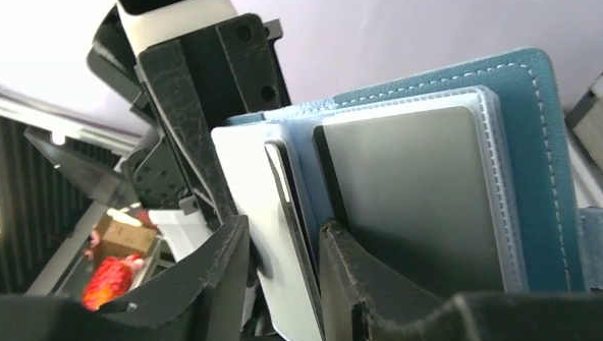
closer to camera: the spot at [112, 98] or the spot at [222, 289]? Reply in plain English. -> The spot at [222, 289] is nearer.
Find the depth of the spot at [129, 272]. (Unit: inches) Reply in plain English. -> Around 153.5 inches.
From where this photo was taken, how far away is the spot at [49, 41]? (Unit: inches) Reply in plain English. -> Roughly 25.8 inches.
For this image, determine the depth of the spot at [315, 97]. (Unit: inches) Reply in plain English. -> Depth: 26.5 inches.
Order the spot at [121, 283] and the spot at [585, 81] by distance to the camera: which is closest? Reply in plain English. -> It's the spot at [585, 81].
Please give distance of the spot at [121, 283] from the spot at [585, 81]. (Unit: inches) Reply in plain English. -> Estimated: 152.6 inches.
